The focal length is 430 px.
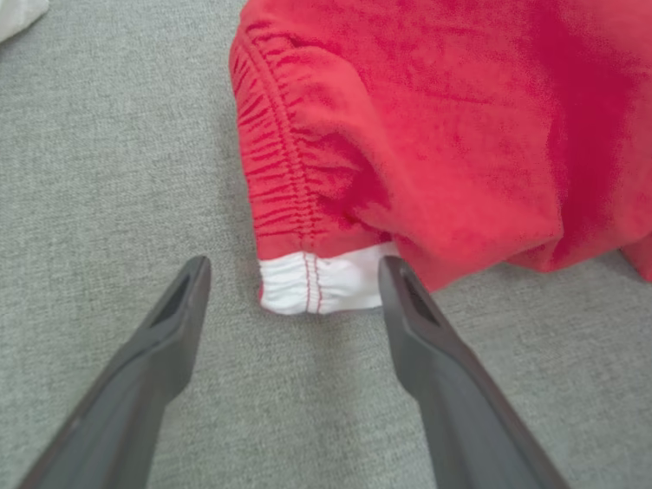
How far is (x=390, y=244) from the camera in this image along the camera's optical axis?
111 millimetres

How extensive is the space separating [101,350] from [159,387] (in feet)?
0.170

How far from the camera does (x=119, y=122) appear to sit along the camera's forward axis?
0.479ft

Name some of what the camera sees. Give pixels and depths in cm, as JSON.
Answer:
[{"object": "white cuff", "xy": [316, 286], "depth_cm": 10.9}]

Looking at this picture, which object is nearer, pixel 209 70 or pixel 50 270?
pixel 50 270

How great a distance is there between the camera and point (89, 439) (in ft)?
0.197

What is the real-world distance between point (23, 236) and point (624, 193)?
170 mm

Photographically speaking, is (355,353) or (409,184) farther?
(355,353)

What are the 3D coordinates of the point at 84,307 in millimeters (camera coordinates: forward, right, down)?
(119, -70, 18)

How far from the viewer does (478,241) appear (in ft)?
0.353

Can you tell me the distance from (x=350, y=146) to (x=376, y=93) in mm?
19

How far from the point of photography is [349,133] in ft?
0.321

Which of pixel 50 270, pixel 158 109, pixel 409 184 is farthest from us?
pixel 158 109

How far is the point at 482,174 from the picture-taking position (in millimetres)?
113

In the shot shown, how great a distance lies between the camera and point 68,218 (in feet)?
0.421

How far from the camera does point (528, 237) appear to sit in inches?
4.45

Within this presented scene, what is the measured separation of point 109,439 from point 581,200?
0.122m

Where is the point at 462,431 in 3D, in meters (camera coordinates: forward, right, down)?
(0.067, 0.020, 0.028)
